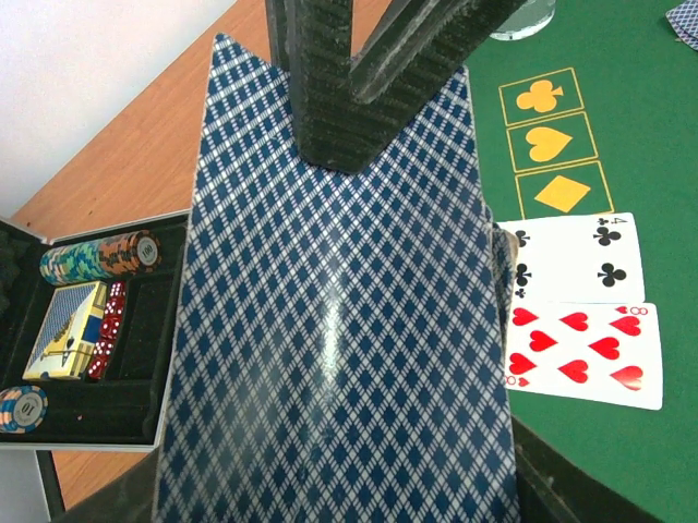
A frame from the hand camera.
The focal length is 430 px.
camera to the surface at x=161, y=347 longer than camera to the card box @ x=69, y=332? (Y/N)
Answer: N.
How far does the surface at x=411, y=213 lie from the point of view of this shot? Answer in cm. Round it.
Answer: Estimated at 8 cm.
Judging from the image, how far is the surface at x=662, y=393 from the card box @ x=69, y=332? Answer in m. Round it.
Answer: Roughly 0.46 m in a straight line.
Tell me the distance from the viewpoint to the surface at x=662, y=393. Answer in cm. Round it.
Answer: The surface at x=662, y=393 sits about 23 cm away.
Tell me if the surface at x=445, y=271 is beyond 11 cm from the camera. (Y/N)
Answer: N.
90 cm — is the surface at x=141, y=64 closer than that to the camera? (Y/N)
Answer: Y.
